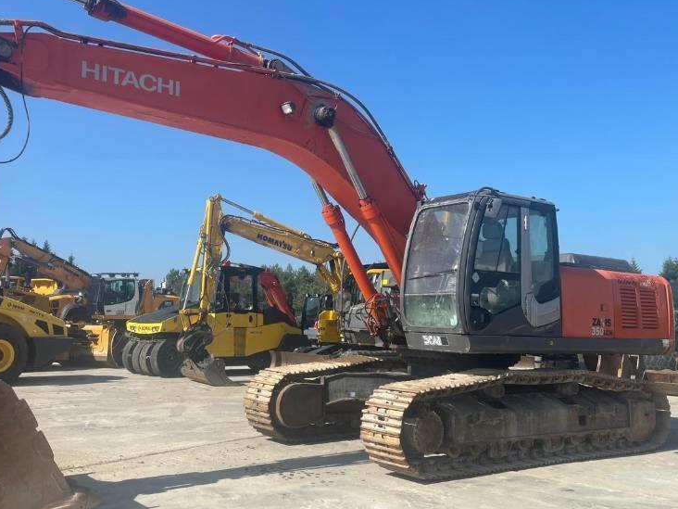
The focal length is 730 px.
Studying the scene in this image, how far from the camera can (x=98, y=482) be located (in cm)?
620

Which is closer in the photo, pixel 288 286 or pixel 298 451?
pixel 298 451

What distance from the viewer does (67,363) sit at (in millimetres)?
18707

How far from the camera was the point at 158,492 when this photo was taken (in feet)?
19.4

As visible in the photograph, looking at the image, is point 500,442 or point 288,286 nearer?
point 500,442

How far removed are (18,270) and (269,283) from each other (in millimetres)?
8894

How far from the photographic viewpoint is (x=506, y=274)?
7658 mm

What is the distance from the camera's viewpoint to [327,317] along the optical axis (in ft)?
56.0

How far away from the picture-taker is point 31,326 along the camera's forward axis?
14332mm

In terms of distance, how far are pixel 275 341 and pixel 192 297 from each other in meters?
2.13

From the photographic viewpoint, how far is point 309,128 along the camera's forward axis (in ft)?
26.2

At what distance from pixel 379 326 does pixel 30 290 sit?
585 inches

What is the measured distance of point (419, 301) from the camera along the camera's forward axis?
7835 mm

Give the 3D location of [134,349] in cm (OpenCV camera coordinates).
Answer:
(-458, 212, 1620)

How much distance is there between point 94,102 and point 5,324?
887cm

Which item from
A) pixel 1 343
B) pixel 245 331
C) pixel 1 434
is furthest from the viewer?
pixel 245 331

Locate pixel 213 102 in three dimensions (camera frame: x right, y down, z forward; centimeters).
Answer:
(-125, -151, 720)

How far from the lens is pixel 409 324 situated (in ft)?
25.9

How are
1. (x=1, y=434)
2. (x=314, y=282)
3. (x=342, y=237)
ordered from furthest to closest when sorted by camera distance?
(x=314, y=282), (x=342, y=237), (x=1, y=434)

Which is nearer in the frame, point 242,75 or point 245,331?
point 242,75

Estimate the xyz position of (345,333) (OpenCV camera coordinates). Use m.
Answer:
(0.09, 1.04, 9.77)

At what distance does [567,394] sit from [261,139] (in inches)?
173

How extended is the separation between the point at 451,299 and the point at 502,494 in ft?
6.36
